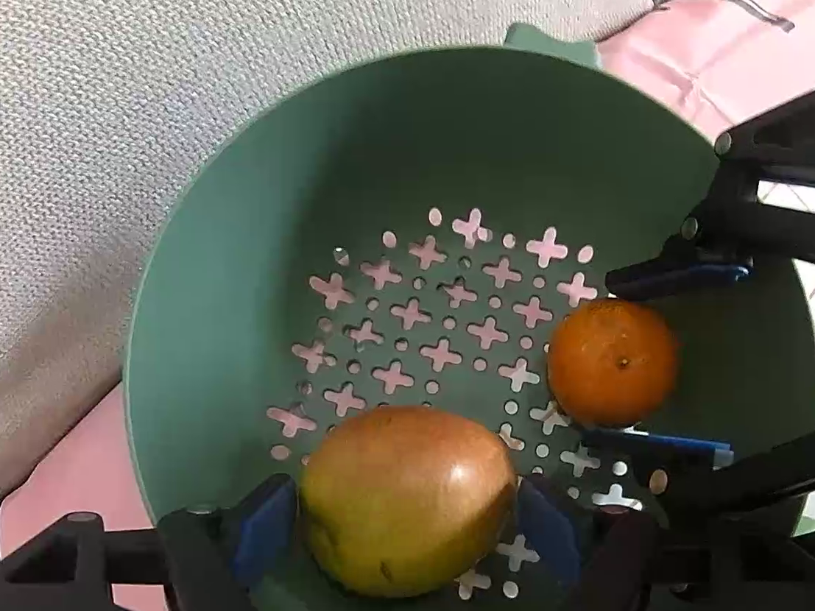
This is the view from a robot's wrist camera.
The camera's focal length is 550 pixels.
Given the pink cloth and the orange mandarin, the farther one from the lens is the pink cloth.
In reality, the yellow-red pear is 2.2 inches wide.
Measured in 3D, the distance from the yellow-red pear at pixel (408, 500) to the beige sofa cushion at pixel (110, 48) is 6.6 inches.
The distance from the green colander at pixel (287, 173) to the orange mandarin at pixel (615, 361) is 4.9 inches.
